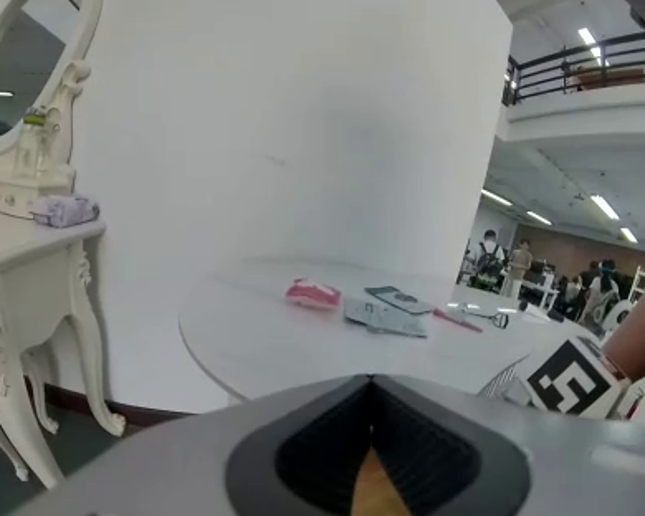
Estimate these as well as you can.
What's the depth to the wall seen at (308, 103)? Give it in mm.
approximately 658 mm

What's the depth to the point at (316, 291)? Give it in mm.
approximately 434 mm

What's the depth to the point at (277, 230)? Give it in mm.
approximately 734 mm

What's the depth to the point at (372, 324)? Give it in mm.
approximately 394 mm

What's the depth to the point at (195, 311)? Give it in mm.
approximately 333 mm

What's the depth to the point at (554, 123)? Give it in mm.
approximately 1834 mm

